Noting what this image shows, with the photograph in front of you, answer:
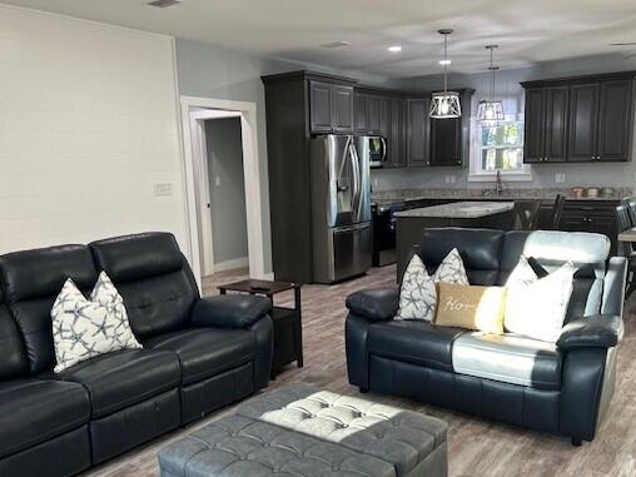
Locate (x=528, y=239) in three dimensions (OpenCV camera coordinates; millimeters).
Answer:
(1330, 9, 3716)

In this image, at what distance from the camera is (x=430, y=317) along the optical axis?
11.9 feet

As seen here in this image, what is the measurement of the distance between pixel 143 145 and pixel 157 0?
1555mm

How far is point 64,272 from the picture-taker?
338 cm

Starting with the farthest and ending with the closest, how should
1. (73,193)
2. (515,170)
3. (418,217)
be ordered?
1. (515,170)
2. (418,217)
3. (73,193)

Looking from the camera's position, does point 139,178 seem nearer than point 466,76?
Yes

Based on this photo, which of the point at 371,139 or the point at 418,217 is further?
the point at 371,139

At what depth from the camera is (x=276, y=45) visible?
6551 millimetres

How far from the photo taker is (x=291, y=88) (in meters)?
6.98

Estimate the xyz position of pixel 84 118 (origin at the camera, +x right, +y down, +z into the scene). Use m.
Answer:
(-2.08, -1.07, 5.31)

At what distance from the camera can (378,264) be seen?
8363 millimetres

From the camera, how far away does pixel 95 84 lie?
17.7 feet

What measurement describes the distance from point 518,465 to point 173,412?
5.90 ft

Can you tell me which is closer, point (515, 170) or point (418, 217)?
point (418, 217)

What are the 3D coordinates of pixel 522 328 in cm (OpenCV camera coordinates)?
(116, 51, 331)

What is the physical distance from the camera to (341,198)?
7.18 meters

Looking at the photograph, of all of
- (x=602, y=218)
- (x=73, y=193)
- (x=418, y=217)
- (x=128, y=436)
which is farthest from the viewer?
(x=602, y=218)

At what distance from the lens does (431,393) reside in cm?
339

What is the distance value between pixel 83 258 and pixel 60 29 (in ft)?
8.49

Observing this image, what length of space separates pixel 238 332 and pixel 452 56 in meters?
5.53

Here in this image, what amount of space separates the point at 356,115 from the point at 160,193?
3.32 metres

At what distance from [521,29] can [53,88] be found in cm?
453

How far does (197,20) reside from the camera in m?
5.33
